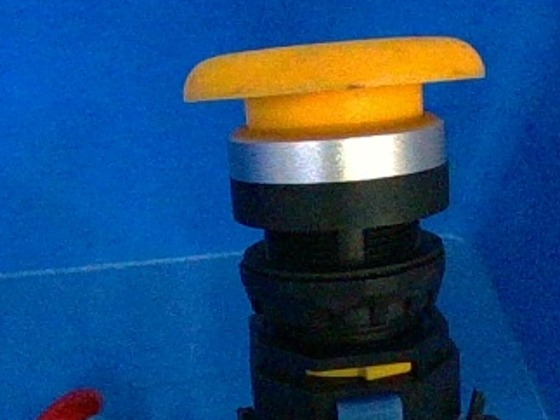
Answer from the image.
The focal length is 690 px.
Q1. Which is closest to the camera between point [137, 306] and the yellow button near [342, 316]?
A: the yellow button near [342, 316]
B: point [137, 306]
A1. A: the yellow button near [342, 316]

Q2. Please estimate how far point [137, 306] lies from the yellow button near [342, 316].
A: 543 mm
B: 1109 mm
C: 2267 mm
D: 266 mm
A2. D: 266 mm

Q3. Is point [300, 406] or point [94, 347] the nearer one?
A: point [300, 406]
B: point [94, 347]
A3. A: point [300, 406]

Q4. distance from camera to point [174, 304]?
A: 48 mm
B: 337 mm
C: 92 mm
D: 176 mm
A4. B: 337 mm

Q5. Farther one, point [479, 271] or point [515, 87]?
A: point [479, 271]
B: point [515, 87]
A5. A: point [479, 271]

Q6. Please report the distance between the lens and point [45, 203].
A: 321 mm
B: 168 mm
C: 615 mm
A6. A: 321 mm

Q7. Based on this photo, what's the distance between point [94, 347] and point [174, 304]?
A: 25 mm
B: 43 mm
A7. B: 43 mm

